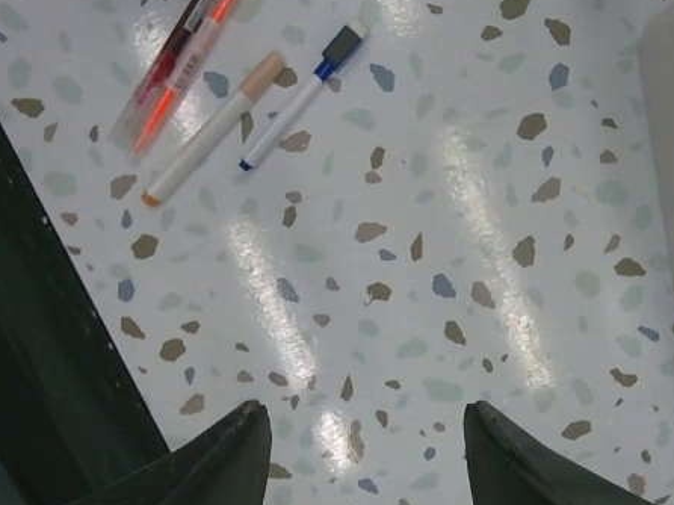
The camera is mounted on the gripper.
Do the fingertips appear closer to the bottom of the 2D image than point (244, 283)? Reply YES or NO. YES.
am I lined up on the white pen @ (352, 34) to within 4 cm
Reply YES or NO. YES.
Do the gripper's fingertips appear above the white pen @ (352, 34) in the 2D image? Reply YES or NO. NO.
